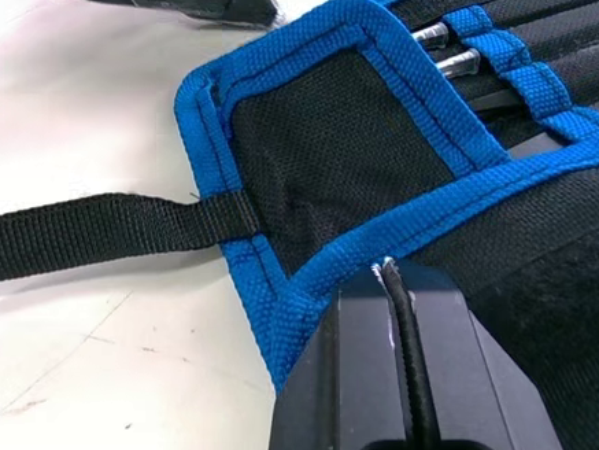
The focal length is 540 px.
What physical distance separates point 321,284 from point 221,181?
0.147 ft

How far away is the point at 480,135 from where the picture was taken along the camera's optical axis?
0.428 feet

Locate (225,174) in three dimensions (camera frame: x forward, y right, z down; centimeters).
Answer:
(14.2, -1.9, -1.3)

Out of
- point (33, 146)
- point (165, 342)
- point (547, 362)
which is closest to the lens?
point (547, 362)

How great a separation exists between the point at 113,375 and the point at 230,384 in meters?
0.03

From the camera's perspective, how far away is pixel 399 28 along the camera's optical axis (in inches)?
5.93

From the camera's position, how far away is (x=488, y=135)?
0.13 metres

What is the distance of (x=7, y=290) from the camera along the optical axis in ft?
0.47

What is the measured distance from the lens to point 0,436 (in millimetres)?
120

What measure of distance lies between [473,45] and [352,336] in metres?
0.12

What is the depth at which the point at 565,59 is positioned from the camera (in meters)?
0.15

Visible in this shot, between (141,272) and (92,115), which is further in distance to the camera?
(92,115)

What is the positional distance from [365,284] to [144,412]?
0.06 meters

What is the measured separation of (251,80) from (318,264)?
6.5cm

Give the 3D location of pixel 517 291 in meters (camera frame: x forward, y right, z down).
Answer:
(0.099, 0.041, 0.013)

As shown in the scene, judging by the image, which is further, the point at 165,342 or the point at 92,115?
the point at 92,115

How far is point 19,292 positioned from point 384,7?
0.13m

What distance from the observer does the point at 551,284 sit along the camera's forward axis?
3.88 inches

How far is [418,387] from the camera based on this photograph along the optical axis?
0.06 m

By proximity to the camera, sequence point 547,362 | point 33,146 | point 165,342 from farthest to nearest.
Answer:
point 33,146, point 165,342, point 547,362

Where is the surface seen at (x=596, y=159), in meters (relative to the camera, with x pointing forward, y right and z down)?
(0.116, 0.066, -0.014)

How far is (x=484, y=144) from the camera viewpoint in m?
0.13

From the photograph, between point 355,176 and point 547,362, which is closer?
point 547,362
